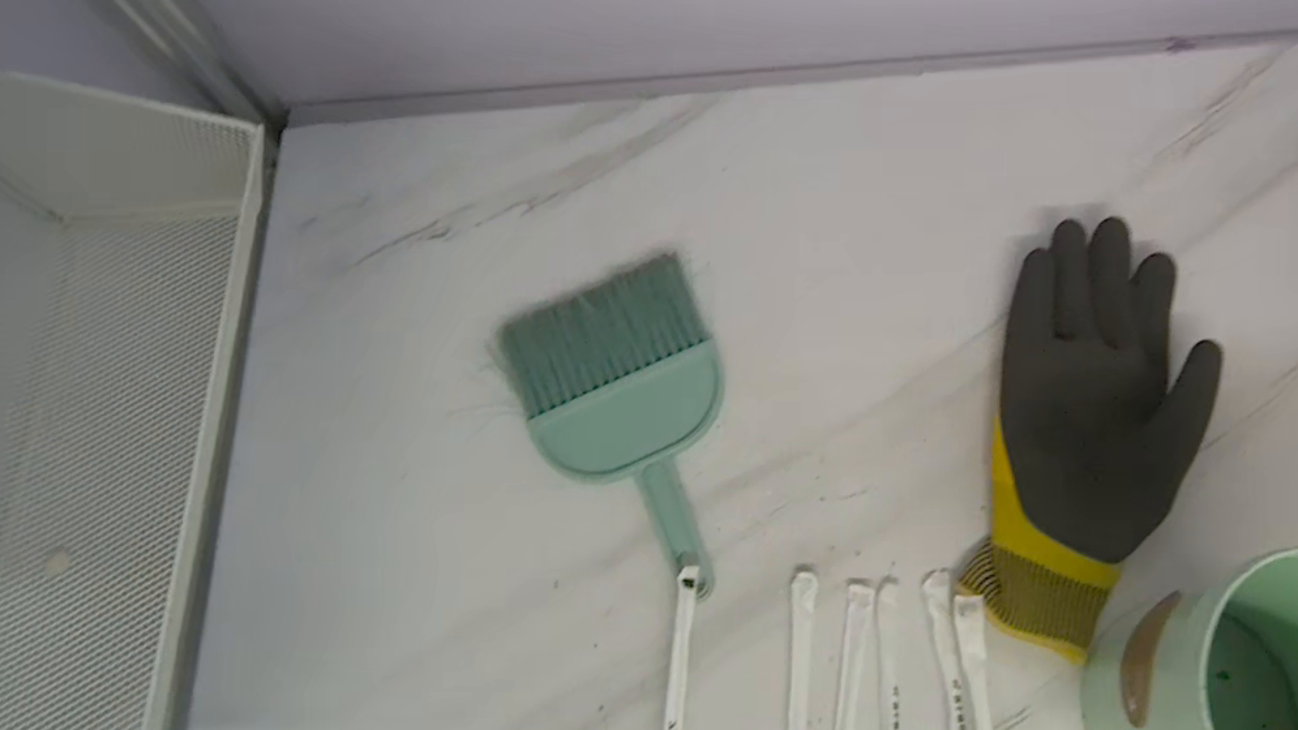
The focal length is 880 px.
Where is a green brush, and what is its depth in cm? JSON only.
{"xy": [611, 360], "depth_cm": 52.7}
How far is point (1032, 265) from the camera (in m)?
0.521
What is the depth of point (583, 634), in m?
0.483
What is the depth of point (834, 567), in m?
0.487
